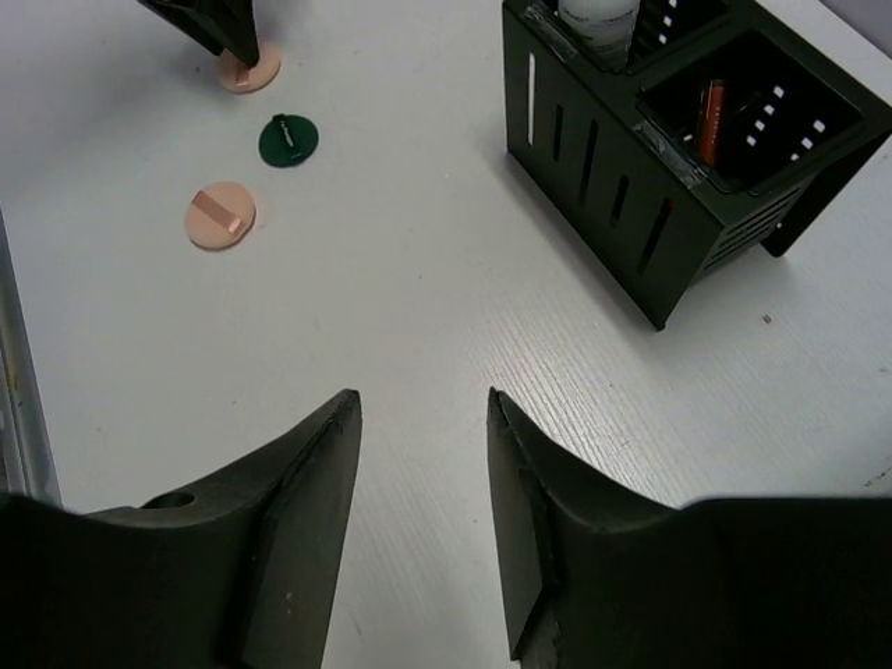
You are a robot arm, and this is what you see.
gripper lateral delta to the bottle at (600, 28) (inches) = 3.5 to the right
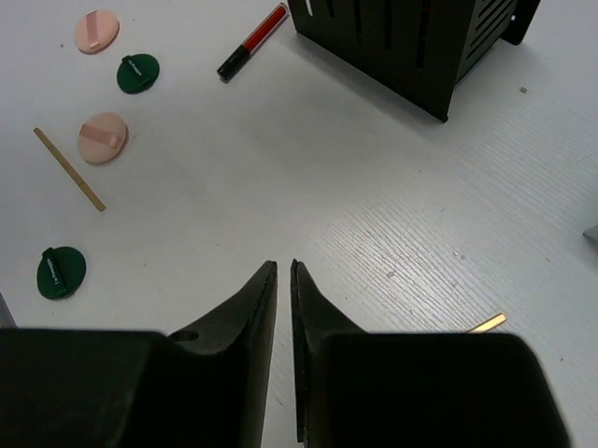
gripper lateral delta to the tan stick at (38, 133) (inches) = 11.7 to the left
